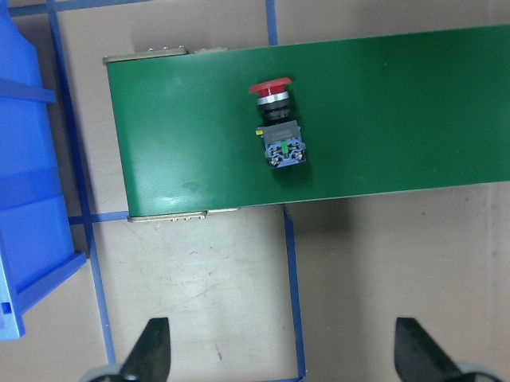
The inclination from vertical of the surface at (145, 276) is 90 deg.
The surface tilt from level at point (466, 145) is 1 deg.
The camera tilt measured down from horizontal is 81 deg.
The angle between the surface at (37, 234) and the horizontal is 88 deg.
